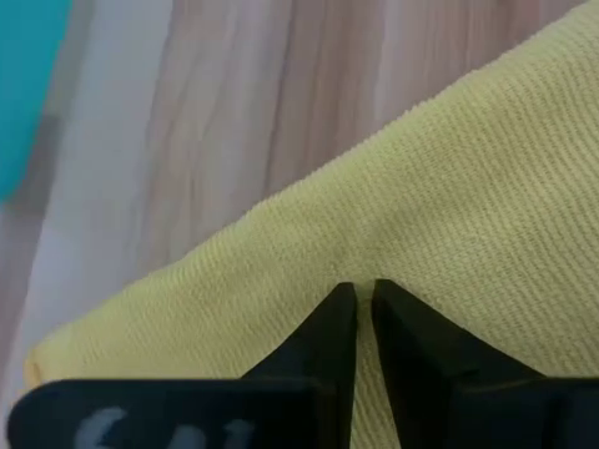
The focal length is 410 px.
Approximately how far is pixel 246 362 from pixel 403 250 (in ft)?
0.183

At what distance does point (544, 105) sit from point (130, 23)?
0.151 meters

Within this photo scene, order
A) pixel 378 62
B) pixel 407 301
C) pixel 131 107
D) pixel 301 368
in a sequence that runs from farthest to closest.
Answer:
pixel 131 107
pixel 378 62
pixel 407 301
pixel 301 368

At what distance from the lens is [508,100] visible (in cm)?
10.2

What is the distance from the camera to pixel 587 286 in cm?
9.0

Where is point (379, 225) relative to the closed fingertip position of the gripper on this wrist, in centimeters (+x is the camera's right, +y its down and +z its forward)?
(0.5, -2.0, 0.2)

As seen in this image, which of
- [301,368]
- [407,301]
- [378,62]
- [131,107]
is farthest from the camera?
[131,107]

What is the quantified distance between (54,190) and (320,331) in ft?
0.449

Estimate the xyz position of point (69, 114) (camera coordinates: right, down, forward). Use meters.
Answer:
(-0.092, -0.044, 0.167)

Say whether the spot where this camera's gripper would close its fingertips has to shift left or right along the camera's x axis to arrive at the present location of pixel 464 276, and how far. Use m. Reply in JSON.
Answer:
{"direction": "right", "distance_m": 0.025}

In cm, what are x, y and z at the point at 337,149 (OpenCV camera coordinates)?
(1.1, -2.2, 11.8)

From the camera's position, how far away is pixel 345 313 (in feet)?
0.270

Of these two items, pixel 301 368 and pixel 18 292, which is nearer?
pixel 301 368

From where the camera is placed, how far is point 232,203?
0.129 meters

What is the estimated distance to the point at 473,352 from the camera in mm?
63

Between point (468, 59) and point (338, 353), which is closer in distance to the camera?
point (338, 353)

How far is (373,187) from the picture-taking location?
0.371 ft

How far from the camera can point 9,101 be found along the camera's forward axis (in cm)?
16.4

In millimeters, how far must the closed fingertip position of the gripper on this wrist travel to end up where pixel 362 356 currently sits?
15

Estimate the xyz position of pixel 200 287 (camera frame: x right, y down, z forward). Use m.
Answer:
(-0.030, 0.019, 0.126)

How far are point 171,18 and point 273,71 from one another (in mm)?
53

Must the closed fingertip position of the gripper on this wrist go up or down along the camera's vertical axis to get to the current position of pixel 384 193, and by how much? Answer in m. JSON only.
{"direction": "up", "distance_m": 0.029}

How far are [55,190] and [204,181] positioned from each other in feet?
0.226

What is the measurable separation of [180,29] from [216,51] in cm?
2.1

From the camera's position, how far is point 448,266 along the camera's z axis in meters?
0.102

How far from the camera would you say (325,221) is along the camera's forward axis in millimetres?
116
